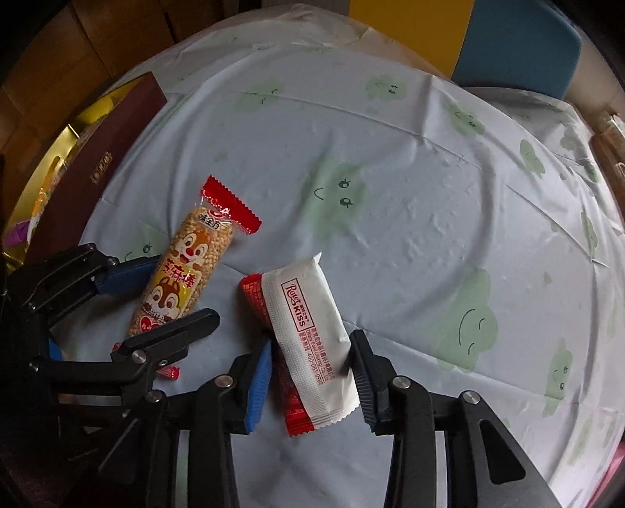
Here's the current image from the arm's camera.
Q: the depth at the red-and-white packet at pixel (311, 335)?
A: 10.5 centimetres.
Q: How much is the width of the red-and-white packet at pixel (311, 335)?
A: 3.0 centimetres.
